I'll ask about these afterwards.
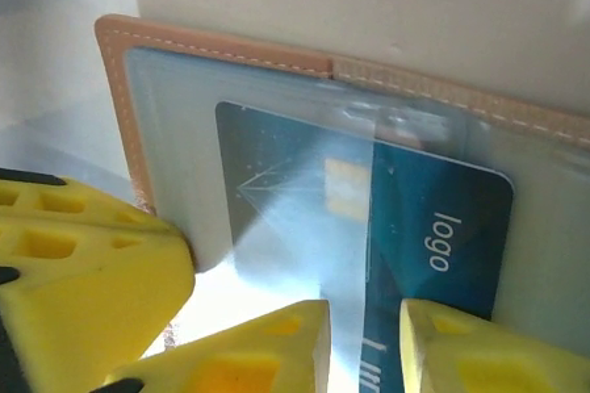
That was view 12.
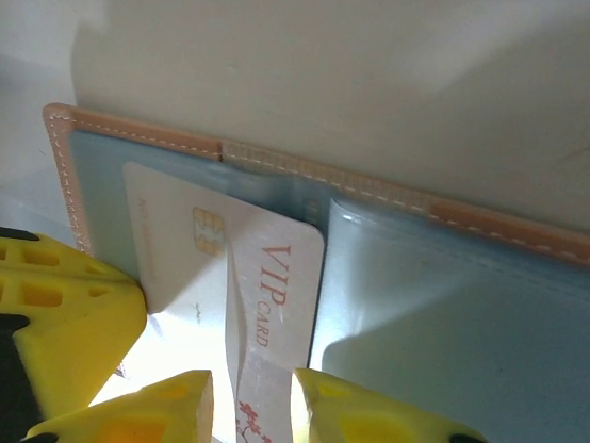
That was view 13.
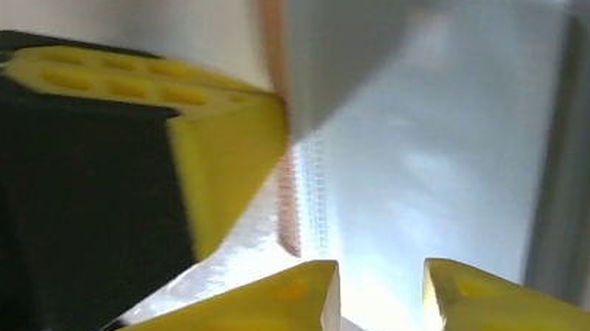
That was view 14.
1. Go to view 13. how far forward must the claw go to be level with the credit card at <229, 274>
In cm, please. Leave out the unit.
1.8
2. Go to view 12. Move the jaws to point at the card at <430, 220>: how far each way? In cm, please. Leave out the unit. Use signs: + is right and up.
[+1.0, +2.4]
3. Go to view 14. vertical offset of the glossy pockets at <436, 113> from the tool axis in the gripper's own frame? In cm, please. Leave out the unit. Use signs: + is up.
+1.8
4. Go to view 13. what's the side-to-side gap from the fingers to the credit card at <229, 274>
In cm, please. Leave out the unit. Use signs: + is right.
-0.6
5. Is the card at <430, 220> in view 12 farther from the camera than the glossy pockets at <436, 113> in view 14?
no
